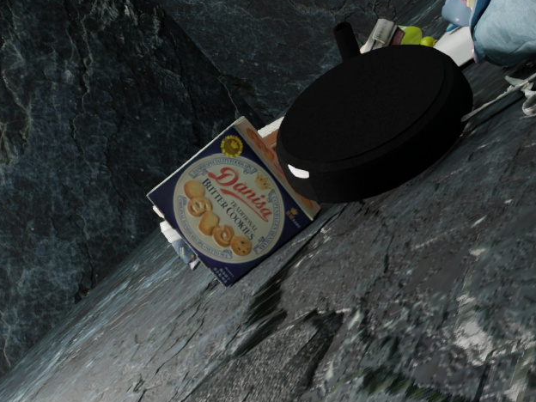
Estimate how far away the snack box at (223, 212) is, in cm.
91.6
